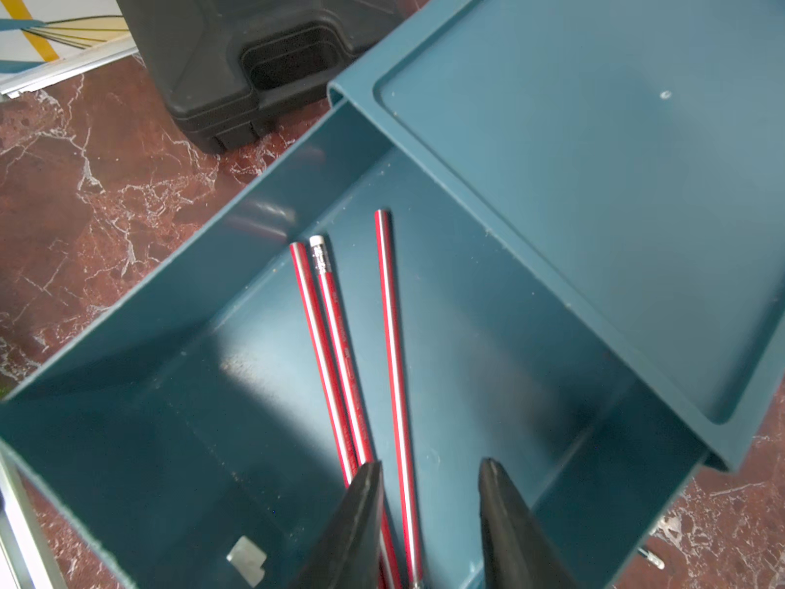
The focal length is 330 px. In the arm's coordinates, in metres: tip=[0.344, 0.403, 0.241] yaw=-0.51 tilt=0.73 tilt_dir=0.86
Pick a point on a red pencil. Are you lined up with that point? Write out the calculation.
Red pencil: pixel (383, 231)
Where the gripper would land if lowered straight down: (404, 437)
Error right in the picture ≈ -0.015 m
Error up in the picture ≈ 0.096 m
Picture right, in the arm's axes = (cos(yaw), sin(yaw)) = (cos(-0.51), sin(-0.51)) = (0.873, -0.488)
Picture up, in the arm's axes = (-sin(yaw), cos(yaw)) = (0.488, 0.873)
Move = error right × picture right + error up × picture up = -0.015 × (0.873, -0.488) + 0.096 × (0.488, 0.873) = (0.034, 0.091) m
New position = tip + move = (0.344, 0.403) + (0.034, 0.091) = (0.378, 0.494) m
Length of the move = √(0.034² + 0.091²) = 0.097 m
Lined up (within 0.02 m)? 0.097 ≥ 0.02, so no
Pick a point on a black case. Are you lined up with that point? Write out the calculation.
Black case: pixel (243, 60)
Where the gripper would land if lowered straight down: (404, 437)
Error right in the picture ≈ -0.144 m
Error up in the picture ≈ 0.285 m
Picture right, in the arm's axes = (cos(yaw), sin(yaw)) = (cos(-0.51), sin(-0.51)) = (0.873, -0.488)
Picture up, in the arm's axes = (-sin(yaw), cos(yaw)) = (0.488, 0.873)
Move = error right × picture right + error up × picture up = -0.144 × (0.873, -0.488) + 0.285 × (0.488, 0.873) = (0.013, 0.319) m
New position = tip + move = (0.344, 0.403) + (0.013, 0.319) = (0.357, 0.722) m
Length of the move = √(0.013² + 0.319²) = 0.319 m
Lined up (within 0.02 m)? 0.319 ≥ 0.02, so no
